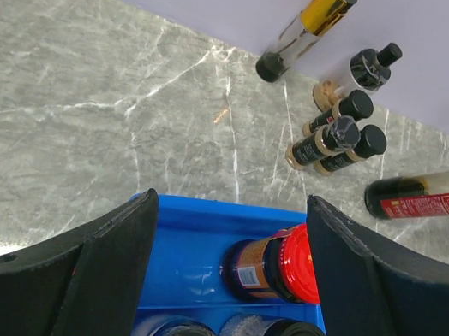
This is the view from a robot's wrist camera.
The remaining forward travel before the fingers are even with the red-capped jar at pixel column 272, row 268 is 28 mm.
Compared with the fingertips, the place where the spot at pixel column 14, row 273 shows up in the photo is lower.
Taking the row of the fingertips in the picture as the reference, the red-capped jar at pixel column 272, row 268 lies below it.
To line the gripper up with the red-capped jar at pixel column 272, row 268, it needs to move 28 mm to the right.
